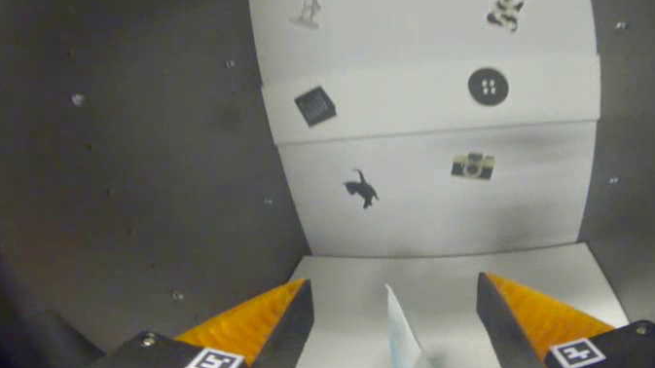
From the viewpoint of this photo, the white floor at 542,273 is 27 cm away.
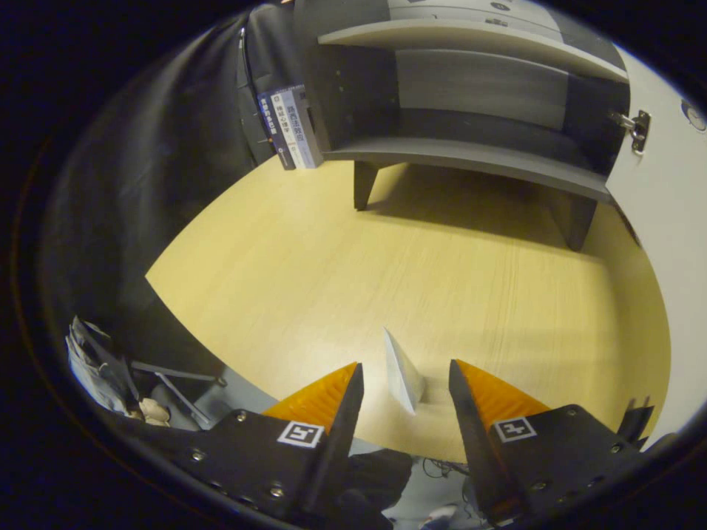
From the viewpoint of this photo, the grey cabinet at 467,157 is 22 cm away.
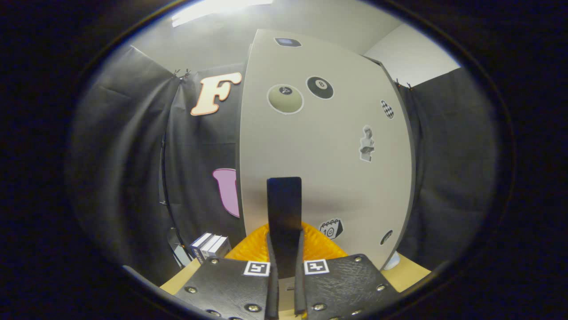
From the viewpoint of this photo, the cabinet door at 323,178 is 18 cm away.
